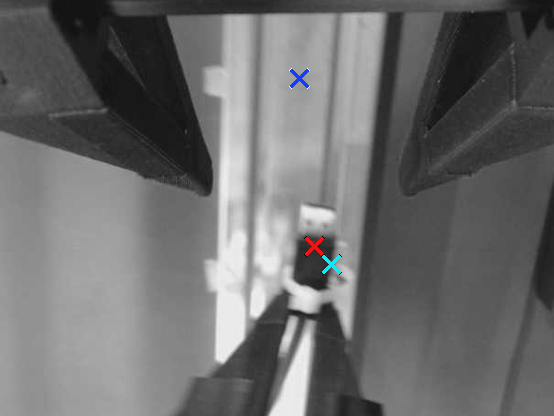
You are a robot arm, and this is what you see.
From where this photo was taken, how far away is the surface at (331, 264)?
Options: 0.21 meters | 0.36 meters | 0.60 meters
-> 0.21 meters
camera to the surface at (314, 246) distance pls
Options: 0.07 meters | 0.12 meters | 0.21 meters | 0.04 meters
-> 0.21 meters
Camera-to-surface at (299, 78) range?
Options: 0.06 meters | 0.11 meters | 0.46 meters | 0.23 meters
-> 0.23 meters
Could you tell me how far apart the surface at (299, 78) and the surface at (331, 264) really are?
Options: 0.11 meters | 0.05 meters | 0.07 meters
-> 0.07 meters
